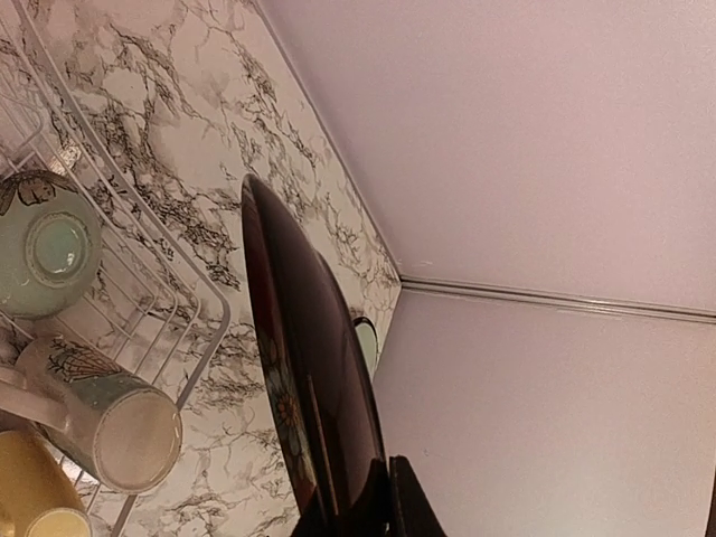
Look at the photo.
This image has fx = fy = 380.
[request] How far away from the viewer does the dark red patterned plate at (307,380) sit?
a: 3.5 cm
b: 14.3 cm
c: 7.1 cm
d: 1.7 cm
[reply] c: 7.1 cm
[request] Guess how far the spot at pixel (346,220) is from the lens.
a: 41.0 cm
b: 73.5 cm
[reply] b: 73.5 cm
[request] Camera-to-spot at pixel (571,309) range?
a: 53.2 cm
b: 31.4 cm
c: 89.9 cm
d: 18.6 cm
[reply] c: 89.9 cm
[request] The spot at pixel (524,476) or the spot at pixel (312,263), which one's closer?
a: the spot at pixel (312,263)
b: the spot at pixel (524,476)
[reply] a: the spot at pixel (312,263)
